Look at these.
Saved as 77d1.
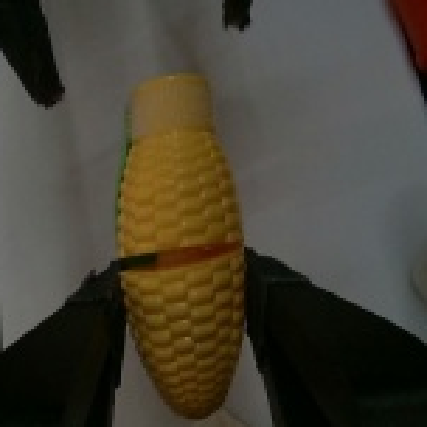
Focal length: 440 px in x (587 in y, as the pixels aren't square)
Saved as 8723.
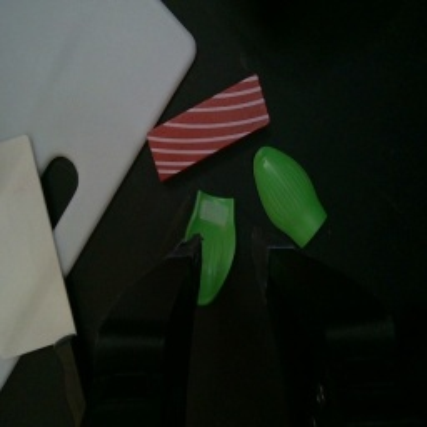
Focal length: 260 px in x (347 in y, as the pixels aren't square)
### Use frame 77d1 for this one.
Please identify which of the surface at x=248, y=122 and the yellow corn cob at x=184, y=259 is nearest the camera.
Between the surface at x=248, y=122 and the yellow corn cob at x=184, y=259, the one more in the foreground is the yellow corn cob at x=184, y=259.

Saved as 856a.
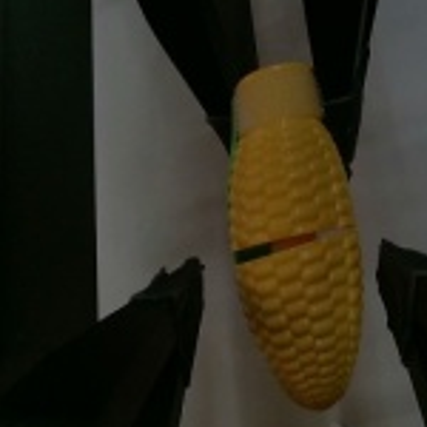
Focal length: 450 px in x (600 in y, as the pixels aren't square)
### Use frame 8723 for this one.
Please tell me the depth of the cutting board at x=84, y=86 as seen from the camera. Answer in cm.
The image puts the cutting board at x=84, y=86 at a depth of 16.7cm.

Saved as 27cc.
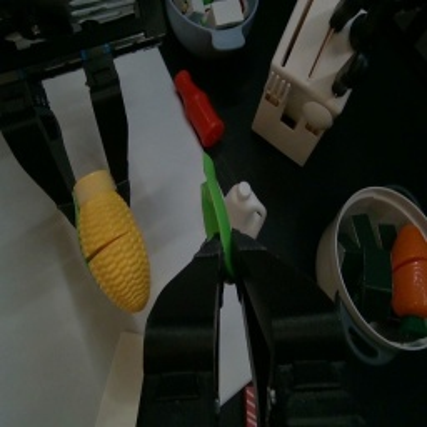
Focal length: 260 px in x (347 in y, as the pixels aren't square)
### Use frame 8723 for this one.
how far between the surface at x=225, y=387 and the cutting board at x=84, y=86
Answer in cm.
Measured in 3D, the distance from the surface at x=225, y=387 to the cutting board at x=84, y=86 is 17.6cm.

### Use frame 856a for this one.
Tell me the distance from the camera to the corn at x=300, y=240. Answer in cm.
The image puts the corn at x=300, y=240 at a depth of 12.1cm.

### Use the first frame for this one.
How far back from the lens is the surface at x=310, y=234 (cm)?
Seen from the camera, the surface at x=310, y=234 lies at a depth of 25.4cm.

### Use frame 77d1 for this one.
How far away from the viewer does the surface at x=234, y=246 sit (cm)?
By my estimate, the surface at x=234, y=246 is 12.5cm from the camera.

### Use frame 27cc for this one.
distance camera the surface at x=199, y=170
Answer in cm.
The surface at x=199, y=170 sits 30.9cm from the camera.

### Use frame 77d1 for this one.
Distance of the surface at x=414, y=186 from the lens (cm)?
Measured from the camera, the surface at x=414, y=186 is 24.6cm away.

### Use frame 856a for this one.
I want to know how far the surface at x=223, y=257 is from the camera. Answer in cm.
The image puts the surface at x=223, y=257 at a depth of 26.2cm.

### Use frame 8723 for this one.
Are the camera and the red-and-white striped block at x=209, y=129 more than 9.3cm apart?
yes

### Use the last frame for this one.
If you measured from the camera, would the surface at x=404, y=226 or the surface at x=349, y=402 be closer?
Between the surface at x=404, y=226 and the surface at x=349, y=402, the one more in the foreground is the surface at x=349, y=402.

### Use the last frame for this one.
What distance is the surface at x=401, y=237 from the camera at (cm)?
From the lens, the surface at x=401, y=237 is about 26.6cm away.

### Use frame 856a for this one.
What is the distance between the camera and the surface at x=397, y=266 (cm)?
Measured from the camera, the surface at x=397, y=266 is 12.4cm away.

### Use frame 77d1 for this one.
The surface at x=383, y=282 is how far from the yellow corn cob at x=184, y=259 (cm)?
The distance from the yellow corn cob at x=184, y=259 to the surface at x=383, y=282 is 15.5cm.

